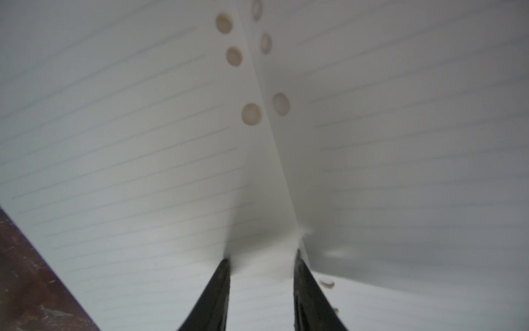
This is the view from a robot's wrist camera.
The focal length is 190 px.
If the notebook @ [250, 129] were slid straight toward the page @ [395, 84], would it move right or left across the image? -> right
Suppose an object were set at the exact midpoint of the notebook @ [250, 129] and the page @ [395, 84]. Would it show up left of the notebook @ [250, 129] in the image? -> no
